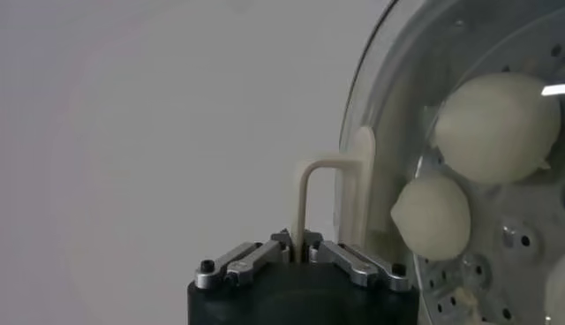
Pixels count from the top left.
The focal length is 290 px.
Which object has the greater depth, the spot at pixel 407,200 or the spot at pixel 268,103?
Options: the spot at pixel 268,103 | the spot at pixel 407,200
the spot at pixel 268,103
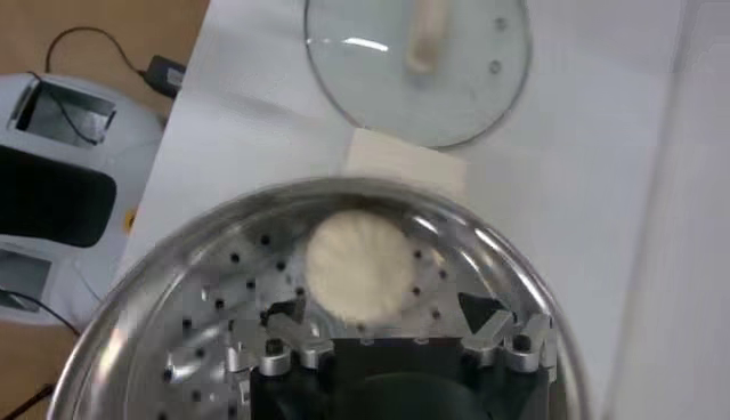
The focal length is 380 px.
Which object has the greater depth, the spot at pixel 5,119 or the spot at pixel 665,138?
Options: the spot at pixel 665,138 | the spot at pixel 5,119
the spot at pixel 5,119
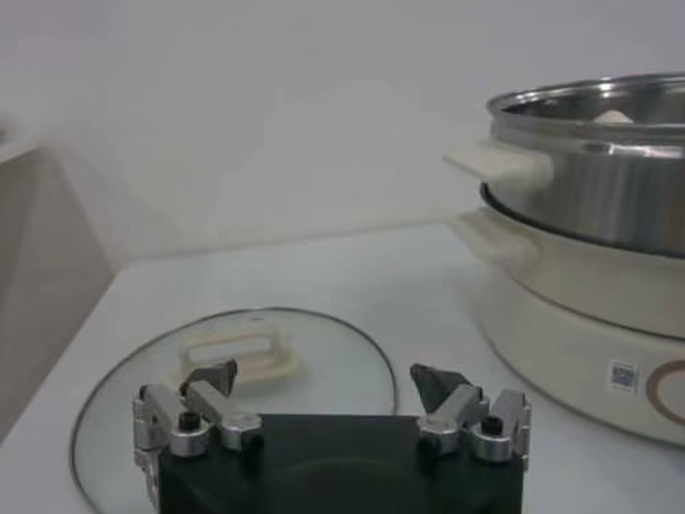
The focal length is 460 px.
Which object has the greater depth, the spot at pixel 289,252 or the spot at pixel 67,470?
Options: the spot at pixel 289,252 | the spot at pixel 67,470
the spot at pixel 289,252
